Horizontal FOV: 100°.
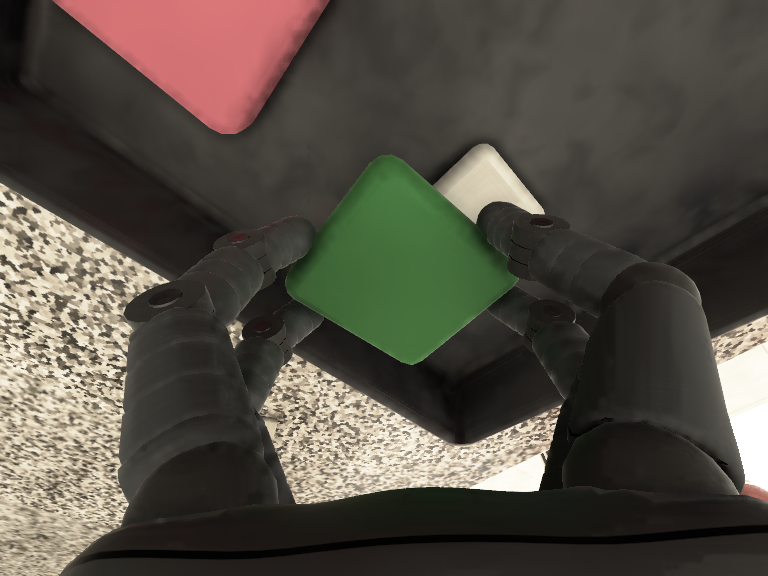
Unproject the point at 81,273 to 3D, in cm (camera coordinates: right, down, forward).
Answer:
(-21.5, -1.0, 23.0)

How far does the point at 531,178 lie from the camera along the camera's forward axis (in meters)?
0.181

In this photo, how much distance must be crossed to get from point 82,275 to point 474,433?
1.001 feet

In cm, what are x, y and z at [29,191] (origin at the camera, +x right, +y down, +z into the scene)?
(-14.6, -4.0, 13.3)

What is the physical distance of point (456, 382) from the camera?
0.281 meters

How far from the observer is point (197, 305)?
75mm

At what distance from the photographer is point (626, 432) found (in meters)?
0.043

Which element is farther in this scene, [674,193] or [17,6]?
[674,193]

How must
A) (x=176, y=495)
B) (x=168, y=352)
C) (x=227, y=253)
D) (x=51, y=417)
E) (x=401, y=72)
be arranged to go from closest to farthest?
(x=176, y=495), (x=168, y=352), (x=227, y=253), (x=401, y=72), (x=51, y=417)

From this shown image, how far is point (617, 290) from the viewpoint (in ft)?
0.243

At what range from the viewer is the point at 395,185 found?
0.344ft

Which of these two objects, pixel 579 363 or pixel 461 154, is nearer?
pixel 579 363

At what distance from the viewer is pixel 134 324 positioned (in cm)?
7.1

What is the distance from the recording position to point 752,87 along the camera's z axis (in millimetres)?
153

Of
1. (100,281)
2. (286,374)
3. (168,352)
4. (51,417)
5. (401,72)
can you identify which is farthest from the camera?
(51,417)

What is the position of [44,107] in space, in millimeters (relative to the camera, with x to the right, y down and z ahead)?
(-168, -90, 160)

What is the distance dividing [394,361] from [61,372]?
29.5 cm

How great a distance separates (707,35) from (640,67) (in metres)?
0.026

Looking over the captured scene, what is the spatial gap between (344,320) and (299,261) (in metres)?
0.031

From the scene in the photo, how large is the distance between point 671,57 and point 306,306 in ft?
0.651

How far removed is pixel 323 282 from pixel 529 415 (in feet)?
0.574

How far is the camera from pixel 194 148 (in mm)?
177

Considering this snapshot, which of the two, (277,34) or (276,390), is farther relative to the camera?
(276,390)
